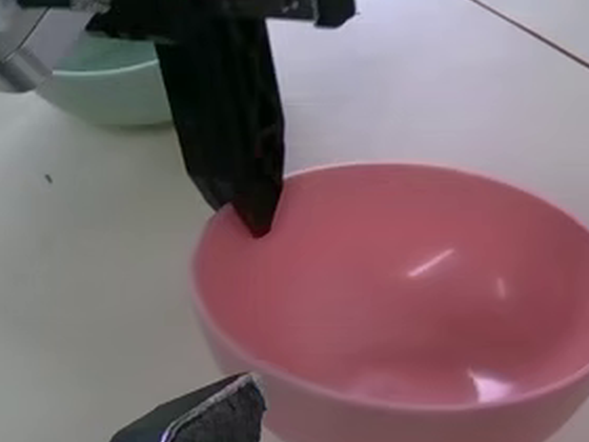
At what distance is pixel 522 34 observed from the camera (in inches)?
17.20

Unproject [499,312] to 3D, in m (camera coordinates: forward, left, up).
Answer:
(0.263, -0.067, -0.030)

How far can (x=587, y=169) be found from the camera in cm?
36.6

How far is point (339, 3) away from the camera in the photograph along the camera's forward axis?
21.4cm

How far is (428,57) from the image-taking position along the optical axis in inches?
16.90

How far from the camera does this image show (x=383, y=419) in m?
0.179

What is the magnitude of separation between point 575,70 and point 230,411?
368 millimetres

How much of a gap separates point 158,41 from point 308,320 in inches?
3.98

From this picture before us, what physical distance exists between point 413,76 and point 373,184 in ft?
0.507

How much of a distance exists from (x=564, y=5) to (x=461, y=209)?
227 mm

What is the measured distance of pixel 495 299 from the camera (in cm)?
26.5

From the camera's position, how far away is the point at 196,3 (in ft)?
0.706

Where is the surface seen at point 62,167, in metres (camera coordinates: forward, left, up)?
(0.414, 0.107, 0.024)

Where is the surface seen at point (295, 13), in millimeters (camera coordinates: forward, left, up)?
(211, -1, 50)

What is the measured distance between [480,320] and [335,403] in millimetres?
98

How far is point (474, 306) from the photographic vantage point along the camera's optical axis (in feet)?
0.879

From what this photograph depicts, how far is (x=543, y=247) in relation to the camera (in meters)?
0.259

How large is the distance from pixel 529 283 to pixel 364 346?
0.058m
